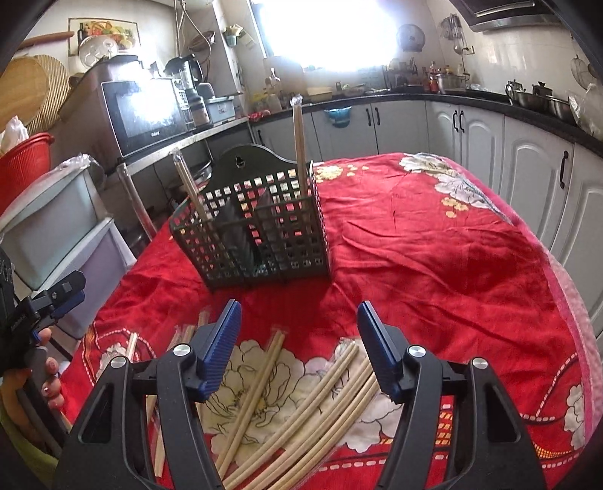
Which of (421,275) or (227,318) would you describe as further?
(421,275)

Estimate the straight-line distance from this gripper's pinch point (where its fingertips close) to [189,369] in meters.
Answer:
0.074

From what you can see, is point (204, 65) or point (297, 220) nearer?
point (297, 220)

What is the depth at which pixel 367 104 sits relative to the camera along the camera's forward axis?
4.268ft

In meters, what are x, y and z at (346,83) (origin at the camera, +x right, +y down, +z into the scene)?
(0.416, -1.444, 1.635)

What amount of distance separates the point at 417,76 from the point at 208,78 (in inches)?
69.64

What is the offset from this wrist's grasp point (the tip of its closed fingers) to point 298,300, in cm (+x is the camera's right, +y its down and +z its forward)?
(-0.3, 2.3, 12.8)

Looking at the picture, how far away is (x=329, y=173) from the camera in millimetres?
526

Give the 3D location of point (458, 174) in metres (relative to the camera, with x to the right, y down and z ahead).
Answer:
(0.364, -0.169, 0.420)

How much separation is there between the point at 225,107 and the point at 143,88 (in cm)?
77.9

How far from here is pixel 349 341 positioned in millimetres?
202

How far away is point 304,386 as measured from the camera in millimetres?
176

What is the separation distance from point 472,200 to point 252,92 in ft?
6.730

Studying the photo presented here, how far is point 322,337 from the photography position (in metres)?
0.214

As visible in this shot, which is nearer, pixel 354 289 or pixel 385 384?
pixel 385 384

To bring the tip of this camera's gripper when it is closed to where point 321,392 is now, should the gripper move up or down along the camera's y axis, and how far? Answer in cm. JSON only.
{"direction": "down", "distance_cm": 8.6}

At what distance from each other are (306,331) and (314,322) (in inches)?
0.48

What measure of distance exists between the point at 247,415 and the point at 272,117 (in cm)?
164.0

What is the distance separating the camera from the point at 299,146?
25.0 centimetres

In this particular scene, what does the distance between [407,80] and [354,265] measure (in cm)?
207.2

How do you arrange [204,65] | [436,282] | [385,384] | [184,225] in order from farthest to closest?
[204,65]
[184,225]
[436,282]
[385,384]

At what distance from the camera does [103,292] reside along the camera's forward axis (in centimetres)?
40.9

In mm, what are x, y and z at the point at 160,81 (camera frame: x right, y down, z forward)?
(-529, -632, 589)

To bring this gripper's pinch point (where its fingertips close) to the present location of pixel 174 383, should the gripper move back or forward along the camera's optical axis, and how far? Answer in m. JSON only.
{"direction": "back", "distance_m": 0.072}

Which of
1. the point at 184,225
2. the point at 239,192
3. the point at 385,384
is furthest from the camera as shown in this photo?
the point at 239,192

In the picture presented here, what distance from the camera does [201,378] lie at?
67mm

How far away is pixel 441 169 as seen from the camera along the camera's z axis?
45.3cm
